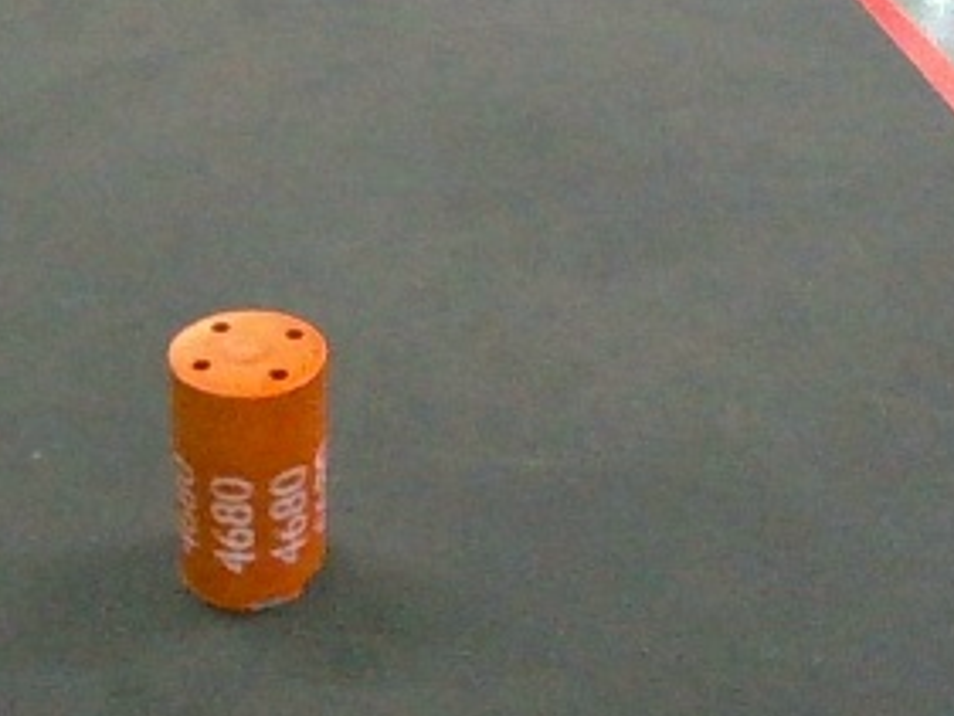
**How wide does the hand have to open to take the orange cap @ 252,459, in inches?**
That'd be about 1.7 in.

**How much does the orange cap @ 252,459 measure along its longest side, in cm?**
Roughly 8.6 cm at its longest.

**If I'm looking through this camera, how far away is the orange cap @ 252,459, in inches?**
Its depth is about 14.5 in.

